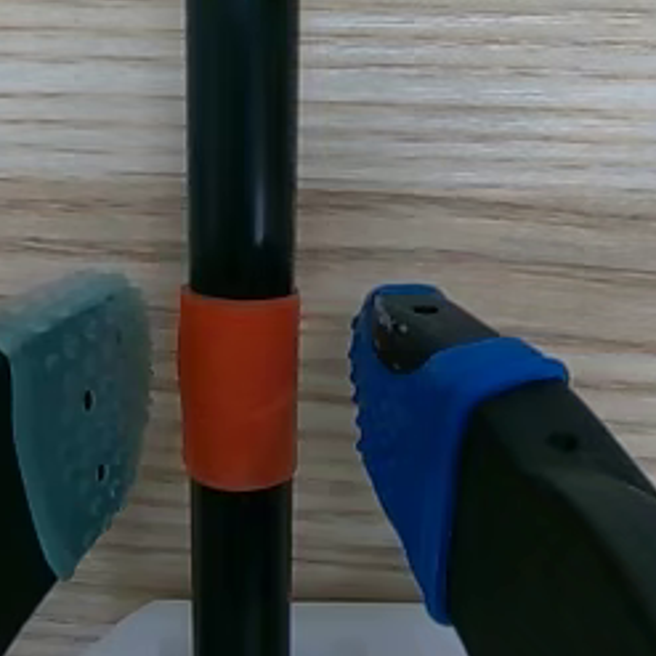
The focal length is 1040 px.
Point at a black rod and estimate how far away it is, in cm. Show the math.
Location: (243, 27)
Endpoints: (184, 294), (296, 295)
Size in the image = sqrt((296 - 184)**2 + (295 - 294)**2) = 112 px
Actual size ~ 1.1 cm
Distance = focal length * actual size / size in the image = 1040 * 1.1 / 112 = 10.2 cm
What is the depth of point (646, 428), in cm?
14.4
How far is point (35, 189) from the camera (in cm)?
13.4
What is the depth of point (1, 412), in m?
0.091
